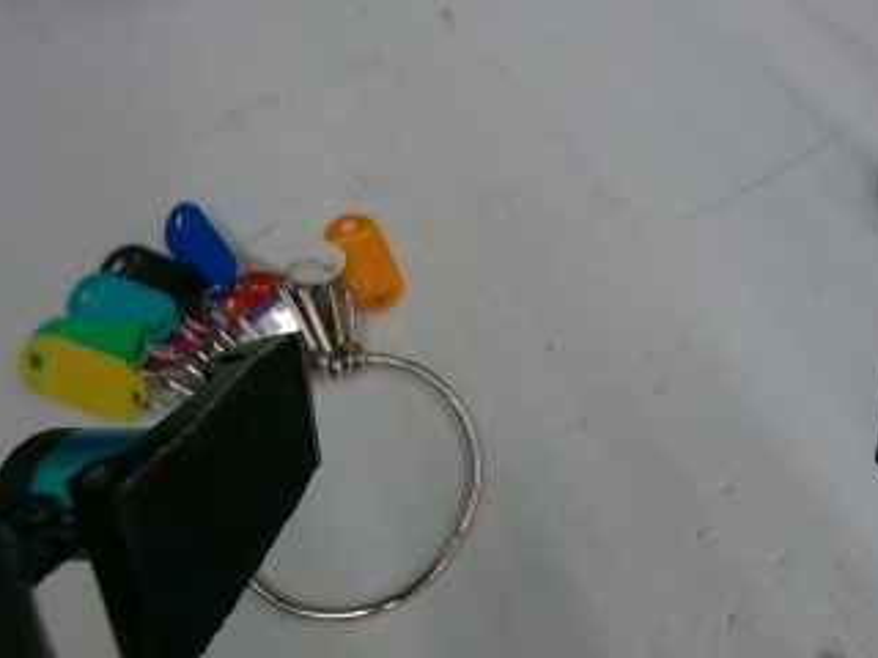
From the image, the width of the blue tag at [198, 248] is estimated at 0.6 in.
